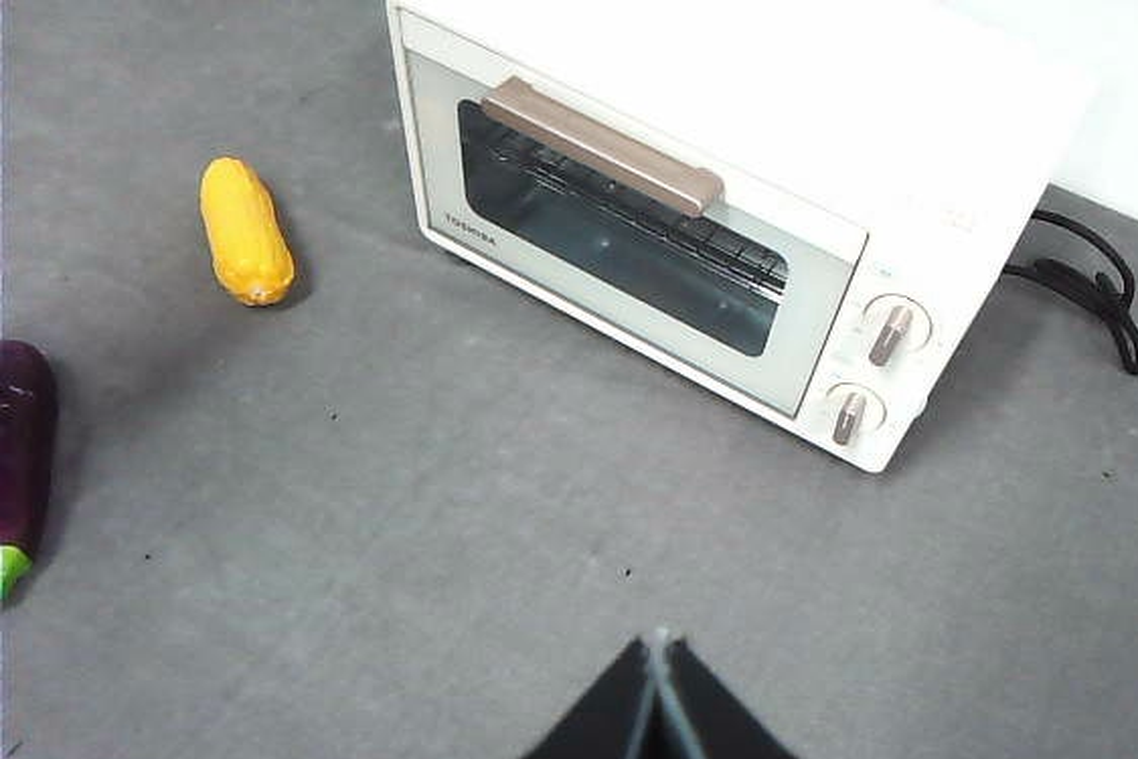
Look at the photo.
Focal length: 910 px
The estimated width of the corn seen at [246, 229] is 5 centimeters.
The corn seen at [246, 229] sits 62 centimeters from the camera.
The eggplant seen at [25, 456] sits 52 centimeters from the camera.
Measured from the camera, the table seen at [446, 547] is 55 centimeters away.
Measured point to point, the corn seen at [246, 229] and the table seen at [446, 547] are 26 centimeters apart.
